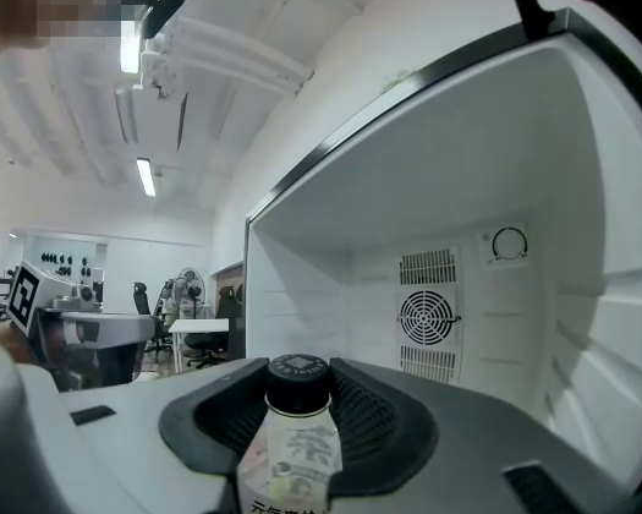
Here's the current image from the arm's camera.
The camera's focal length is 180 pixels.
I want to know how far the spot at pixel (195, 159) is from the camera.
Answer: It's about 263.7 centimetres away.
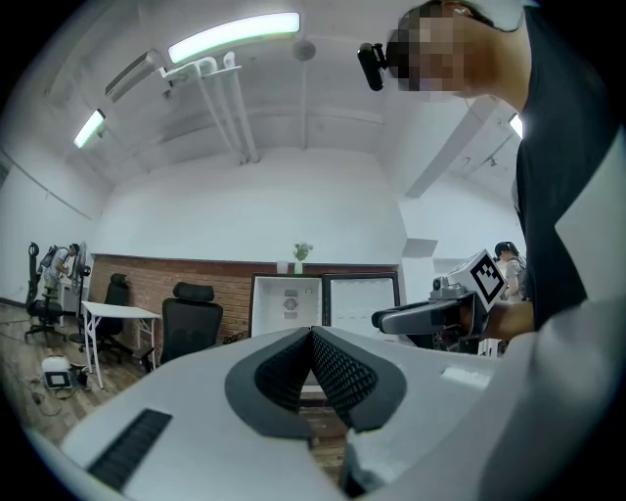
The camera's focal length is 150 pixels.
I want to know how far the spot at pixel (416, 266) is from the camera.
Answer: It's about 135.0 centimetres away.
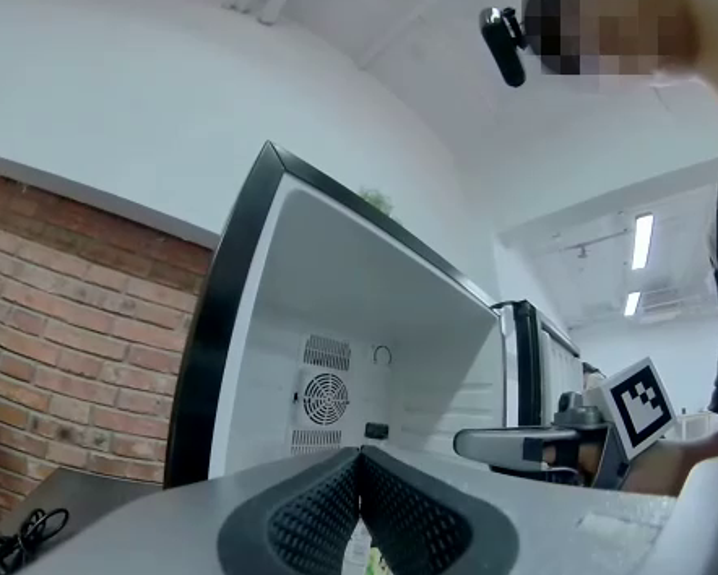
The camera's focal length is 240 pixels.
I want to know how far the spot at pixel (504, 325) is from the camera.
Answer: It's about 37.1 centimetres away.
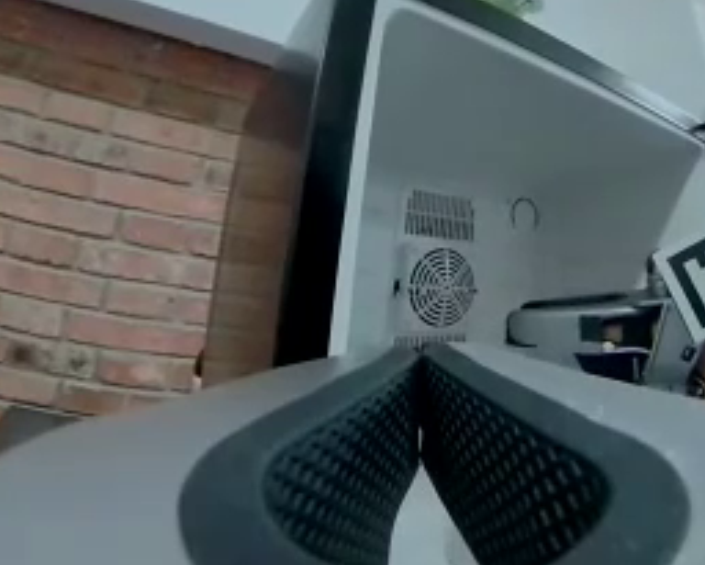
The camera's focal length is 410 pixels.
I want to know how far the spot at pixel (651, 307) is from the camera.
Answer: It's about 24.9 centimetres away.
